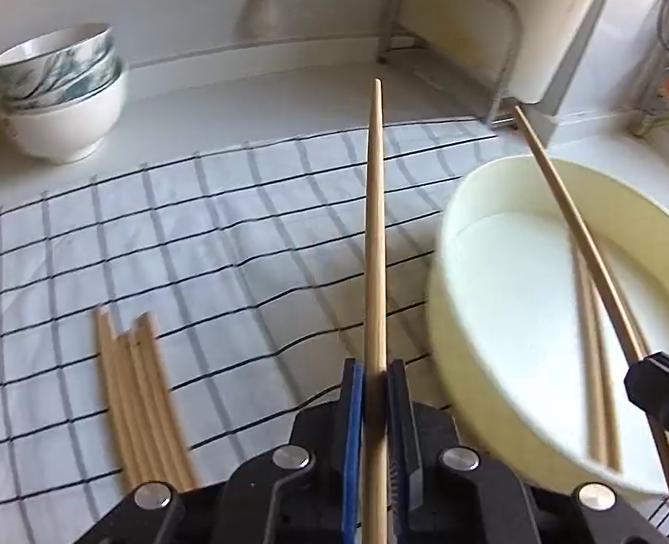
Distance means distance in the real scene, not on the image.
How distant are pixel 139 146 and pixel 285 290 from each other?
231 millimetres

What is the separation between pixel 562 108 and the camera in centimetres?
48.5

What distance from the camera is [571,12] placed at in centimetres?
35.6

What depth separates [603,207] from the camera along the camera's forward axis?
351 mm

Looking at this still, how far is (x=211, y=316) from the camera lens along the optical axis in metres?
0.283

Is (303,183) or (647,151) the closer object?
(303,183)

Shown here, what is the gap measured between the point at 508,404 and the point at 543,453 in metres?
0.034

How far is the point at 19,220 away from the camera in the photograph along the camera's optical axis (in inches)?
11.70

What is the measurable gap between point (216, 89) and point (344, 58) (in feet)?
0.643

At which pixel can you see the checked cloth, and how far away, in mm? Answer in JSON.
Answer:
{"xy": [12, 298], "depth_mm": 264}

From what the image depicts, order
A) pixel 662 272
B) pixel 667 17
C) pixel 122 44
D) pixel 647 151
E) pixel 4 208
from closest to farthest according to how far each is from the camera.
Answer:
1. pixel 4 208
2. pixel 662 272
3. pixel 122 44
4. pixel 667 17
5. pixel 647 151

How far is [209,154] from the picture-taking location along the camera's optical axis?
0.364m

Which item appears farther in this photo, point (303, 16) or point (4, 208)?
point (303, 16)

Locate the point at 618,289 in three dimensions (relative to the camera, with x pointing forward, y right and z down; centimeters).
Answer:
(31.8, 23.8, 1.6)

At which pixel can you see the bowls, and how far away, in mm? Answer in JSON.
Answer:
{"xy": [63, 115], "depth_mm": 304}

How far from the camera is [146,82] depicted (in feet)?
1.468

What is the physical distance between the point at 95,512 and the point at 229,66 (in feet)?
1.592

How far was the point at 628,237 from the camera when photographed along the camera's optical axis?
0.351 metres

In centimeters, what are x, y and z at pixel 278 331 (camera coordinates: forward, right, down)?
(28.3, -3.6, 3.9)
